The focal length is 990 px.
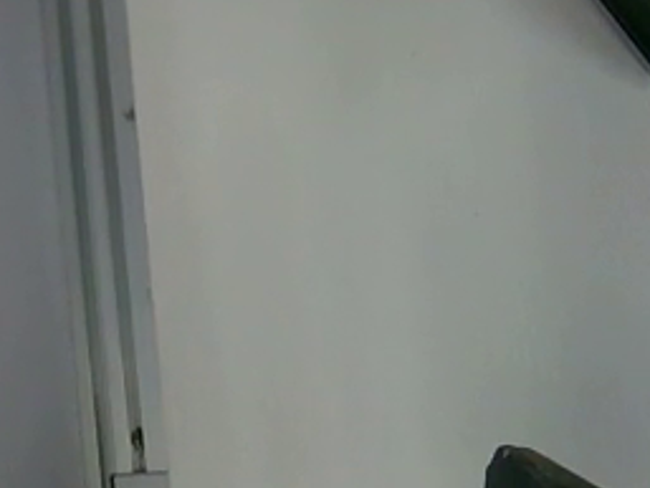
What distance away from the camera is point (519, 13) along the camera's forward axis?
0.42 metres

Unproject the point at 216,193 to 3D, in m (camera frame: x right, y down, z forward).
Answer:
(-0.051, -0.023, 0.458)

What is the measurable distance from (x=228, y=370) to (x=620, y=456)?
16.9 cm

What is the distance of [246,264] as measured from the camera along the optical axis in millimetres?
449

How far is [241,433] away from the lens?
1.451 feet

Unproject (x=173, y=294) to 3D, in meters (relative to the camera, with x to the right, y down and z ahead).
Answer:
(-0.072, 0.024, 0.462)

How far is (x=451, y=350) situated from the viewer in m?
0.41

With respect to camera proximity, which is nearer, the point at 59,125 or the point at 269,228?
the point at 269,228

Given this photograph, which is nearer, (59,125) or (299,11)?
(299,11)

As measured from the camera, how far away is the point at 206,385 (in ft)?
1.48

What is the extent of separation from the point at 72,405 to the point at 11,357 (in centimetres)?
4.4

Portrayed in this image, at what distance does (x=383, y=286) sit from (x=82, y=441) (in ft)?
0.62

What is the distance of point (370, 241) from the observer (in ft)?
1.41

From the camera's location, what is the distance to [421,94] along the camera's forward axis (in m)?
0.43

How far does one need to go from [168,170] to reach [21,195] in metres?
0.10

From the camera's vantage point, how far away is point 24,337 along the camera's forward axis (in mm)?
498

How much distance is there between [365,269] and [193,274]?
0.274ft

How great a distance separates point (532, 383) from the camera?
400 mm

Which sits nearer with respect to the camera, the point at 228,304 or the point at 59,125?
the point at 228,304

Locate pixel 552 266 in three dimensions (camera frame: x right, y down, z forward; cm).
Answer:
(8.8, 1.0, 40.2)

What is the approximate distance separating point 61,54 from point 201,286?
0.557 feet
